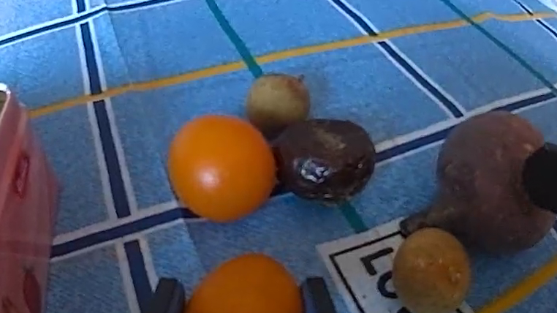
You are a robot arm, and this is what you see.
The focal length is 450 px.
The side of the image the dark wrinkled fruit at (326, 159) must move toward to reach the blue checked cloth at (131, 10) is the left.
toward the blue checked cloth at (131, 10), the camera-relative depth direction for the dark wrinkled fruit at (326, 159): farther
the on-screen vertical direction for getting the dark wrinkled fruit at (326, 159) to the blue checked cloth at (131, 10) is up
